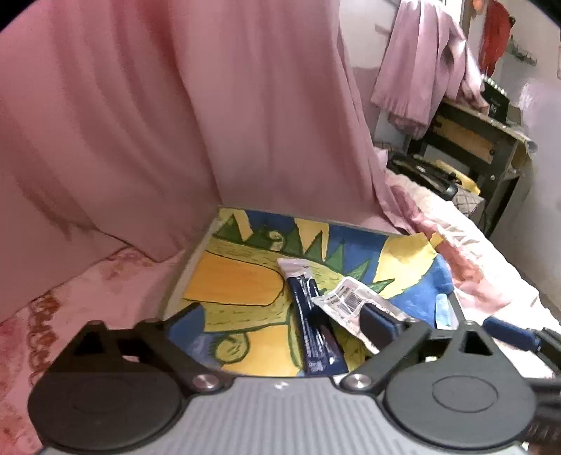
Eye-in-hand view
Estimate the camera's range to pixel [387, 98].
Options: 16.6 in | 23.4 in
23.4 in
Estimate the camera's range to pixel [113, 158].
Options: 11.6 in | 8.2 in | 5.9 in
11.6 in
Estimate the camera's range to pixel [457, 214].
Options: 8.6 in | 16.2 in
16.2 in
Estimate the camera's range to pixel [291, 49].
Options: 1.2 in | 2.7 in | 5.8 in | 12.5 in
12.5 in
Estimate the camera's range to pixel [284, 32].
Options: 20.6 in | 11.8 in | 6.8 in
11.8 in
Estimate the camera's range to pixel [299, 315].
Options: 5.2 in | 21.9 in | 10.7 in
10.7 in
